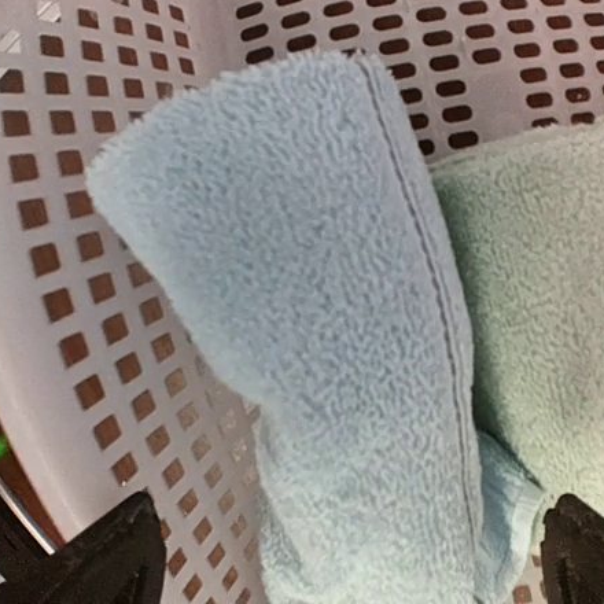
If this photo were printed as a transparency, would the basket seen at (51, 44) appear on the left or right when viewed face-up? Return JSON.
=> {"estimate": "left"}
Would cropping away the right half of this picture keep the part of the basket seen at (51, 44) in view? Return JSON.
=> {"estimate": "yes"}
